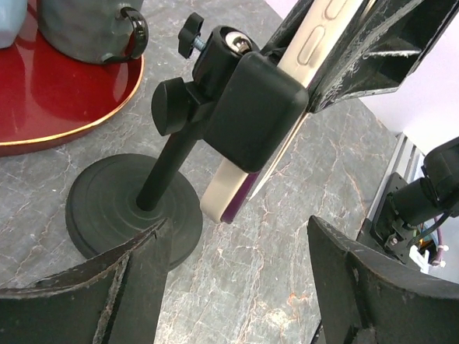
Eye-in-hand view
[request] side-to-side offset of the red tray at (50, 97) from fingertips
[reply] It comes to 17.3 cm to the left.
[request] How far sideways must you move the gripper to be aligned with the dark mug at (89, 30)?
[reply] 14.1 cm to the left or so.
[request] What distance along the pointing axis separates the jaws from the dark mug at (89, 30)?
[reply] 21.1 cm more.
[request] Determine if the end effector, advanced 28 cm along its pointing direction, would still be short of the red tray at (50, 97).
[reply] no
